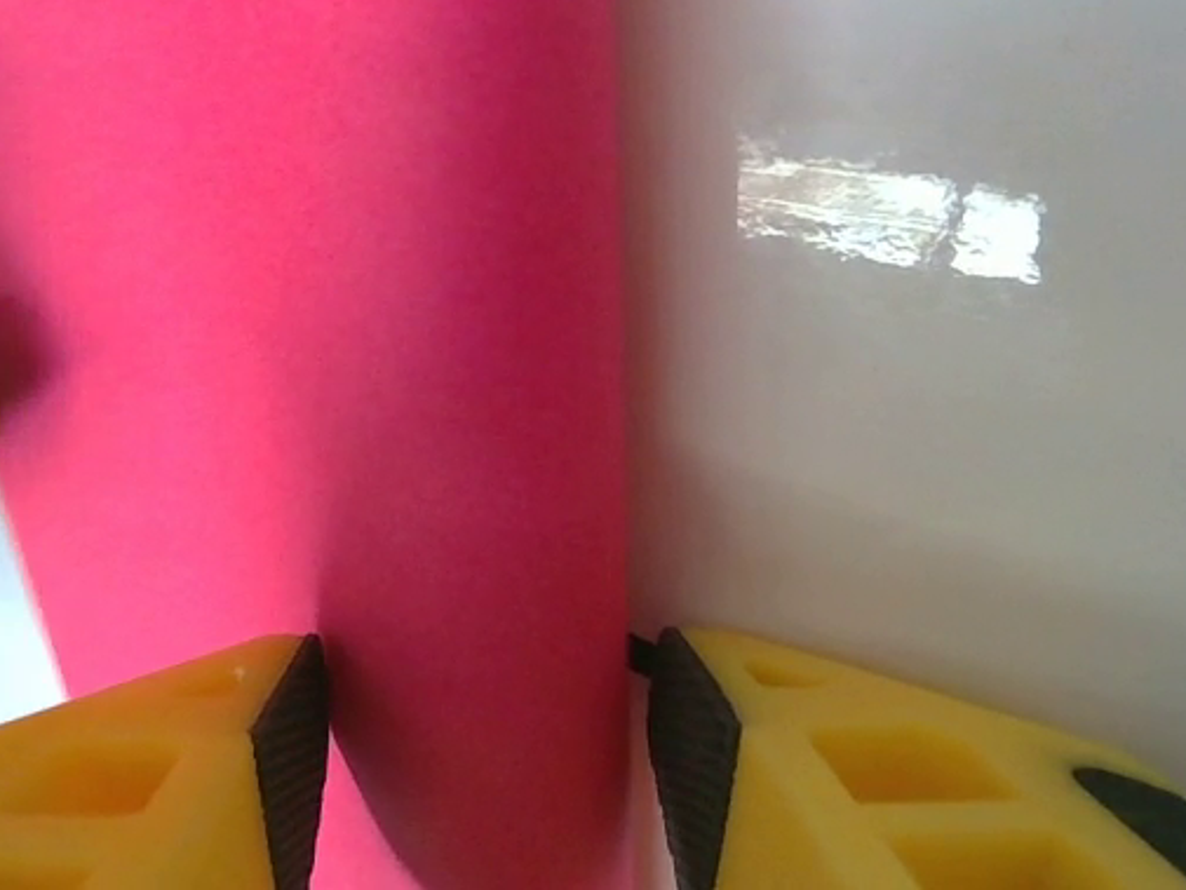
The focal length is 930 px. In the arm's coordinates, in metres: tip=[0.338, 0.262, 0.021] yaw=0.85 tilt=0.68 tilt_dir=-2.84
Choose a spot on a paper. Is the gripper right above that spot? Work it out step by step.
Paper: pixel (264, 233)
Going straight down, the gripper lands at: (494, 678)
Offset right in the image ≈ -0.020 m
Offset up in the image ≈ 0.045 m
Image right, in the arm's axes = (cos(yaw), sin(yaw)) = (cos(0.85), sin(0.85)) = (0.660, 0.751)
Image up, in the arm's axes = (-sin(yaw), cos(yaw)) = (-0.751, 0.660)
Move = offset right × image right + offset up × image up = -0.020 × (0.660, 0.751) + 0.045 × (-0.751, 0.660) = (-0.047, 0.015) m
New position = tip + move = (0.338, 0.262) + (-0.047, 0.015) = (0.291, 0.277) m
Length of the move = √((-0.047)² + 0.015²) = 0.049 m
Lined up (within 0.02 m)? 0.049 ≥ 0.02, so no
